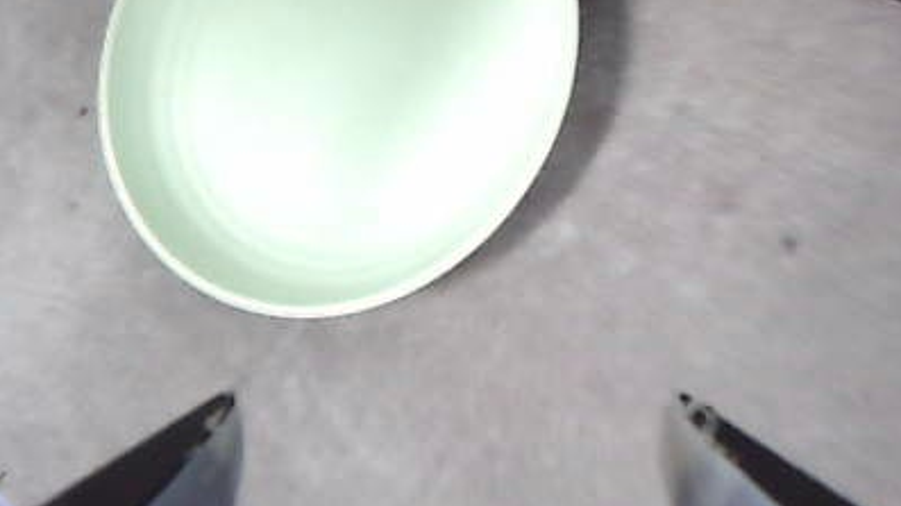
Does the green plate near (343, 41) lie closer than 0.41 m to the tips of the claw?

Yes

